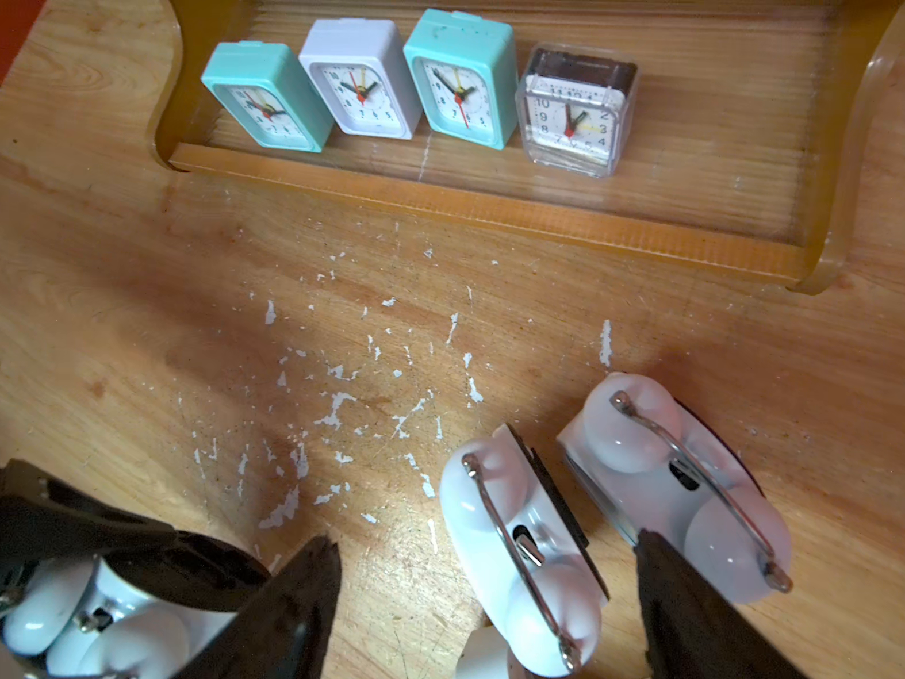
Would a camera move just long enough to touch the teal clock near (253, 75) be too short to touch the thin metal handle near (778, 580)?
no
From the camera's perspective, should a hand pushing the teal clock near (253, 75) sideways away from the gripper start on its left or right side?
right
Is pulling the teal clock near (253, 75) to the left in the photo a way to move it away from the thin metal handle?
yes
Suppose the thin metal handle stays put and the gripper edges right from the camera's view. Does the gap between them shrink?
yes
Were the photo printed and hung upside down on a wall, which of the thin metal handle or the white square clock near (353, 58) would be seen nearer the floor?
the white square clock
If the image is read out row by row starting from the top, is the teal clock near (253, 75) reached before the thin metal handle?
yes
